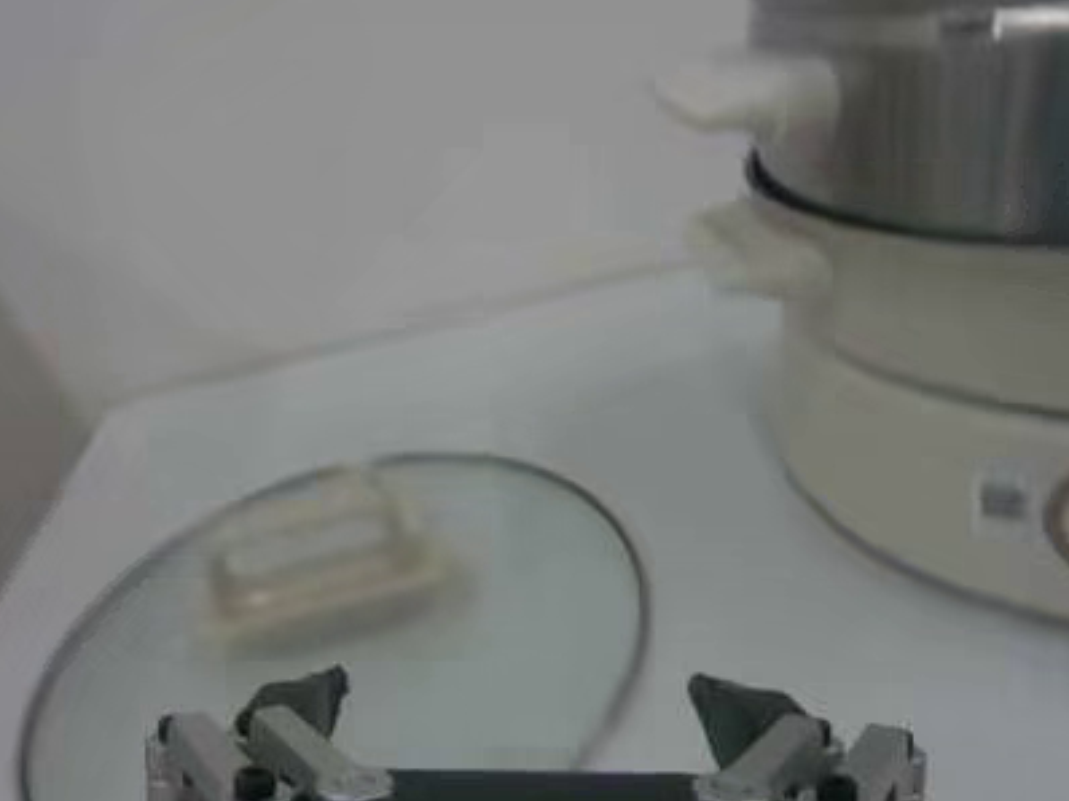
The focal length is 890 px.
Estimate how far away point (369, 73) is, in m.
0.60
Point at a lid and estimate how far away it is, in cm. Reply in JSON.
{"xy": [439, 571], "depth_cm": 38.1}
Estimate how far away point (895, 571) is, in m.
0.36
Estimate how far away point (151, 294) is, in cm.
66.5
